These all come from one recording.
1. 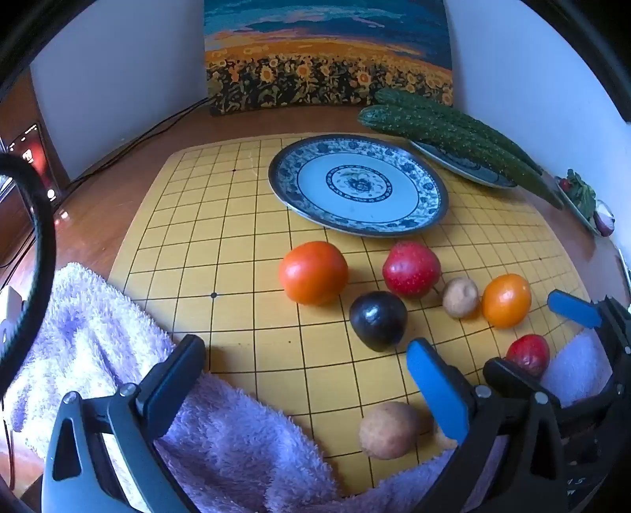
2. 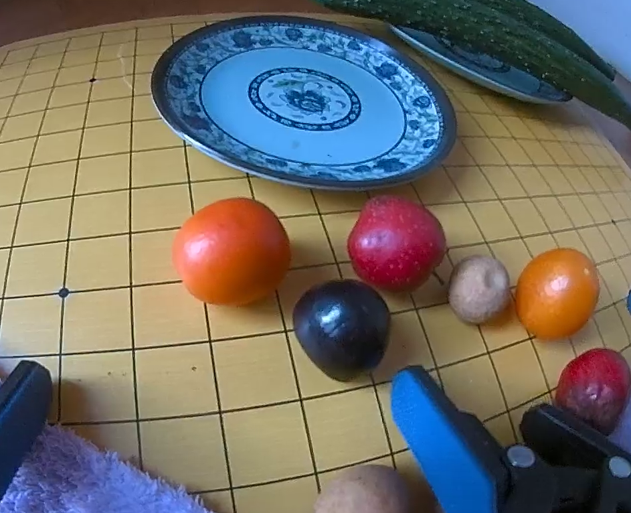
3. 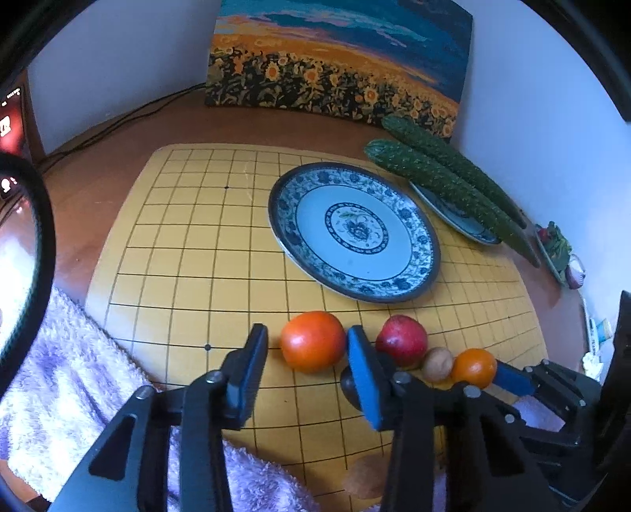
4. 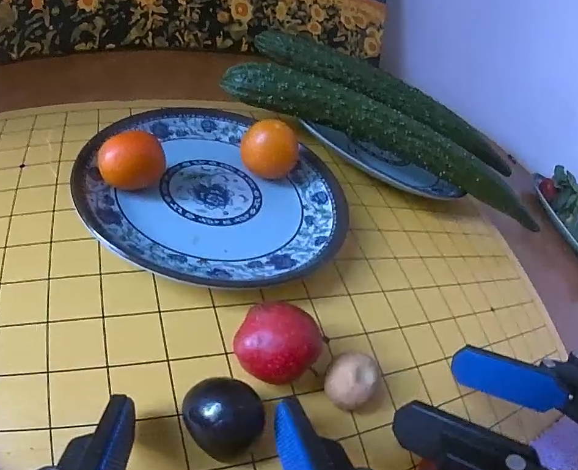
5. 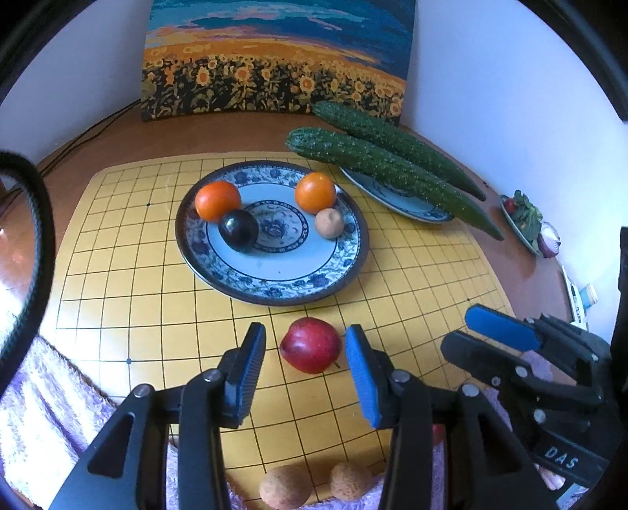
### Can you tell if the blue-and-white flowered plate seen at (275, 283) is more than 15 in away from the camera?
No.

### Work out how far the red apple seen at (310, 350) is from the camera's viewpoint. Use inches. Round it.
Around 4 in.

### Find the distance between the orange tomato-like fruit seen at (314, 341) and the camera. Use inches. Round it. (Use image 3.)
Around 4 in.

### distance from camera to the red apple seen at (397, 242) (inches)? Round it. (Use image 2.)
Around 5 in.

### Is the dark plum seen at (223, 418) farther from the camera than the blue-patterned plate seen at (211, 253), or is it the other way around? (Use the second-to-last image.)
The blue-patterned plate.

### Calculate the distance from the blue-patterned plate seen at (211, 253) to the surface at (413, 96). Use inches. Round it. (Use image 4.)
Around 10 in.

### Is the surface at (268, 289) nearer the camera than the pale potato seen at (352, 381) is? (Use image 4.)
No.

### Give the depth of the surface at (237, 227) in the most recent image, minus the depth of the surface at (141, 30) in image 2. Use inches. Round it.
-3 in.

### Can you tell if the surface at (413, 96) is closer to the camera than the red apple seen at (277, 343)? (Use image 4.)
No.

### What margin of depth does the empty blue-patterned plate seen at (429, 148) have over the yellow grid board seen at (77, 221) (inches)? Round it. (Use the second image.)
Around 2 in.

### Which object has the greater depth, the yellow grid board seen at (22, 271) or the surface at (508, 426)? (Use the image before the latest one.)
The surface at (508, 426).

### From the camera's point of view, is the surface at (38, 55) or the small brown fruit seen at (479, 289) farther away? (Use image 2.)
The surface at (38, 55).

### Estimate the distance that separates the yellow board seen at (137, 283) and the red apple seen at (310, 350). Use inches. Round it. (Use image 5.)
Around 5 in.

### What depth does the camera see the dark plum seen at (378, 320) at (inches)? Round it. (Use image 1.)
Around 4 in.

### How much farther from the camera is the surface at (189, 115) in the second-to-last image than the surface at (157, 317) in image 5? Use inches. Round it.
4 in.

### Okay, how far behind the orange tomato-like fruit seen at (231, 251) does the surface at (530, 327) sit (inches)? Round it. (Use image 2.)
Around 1 in.

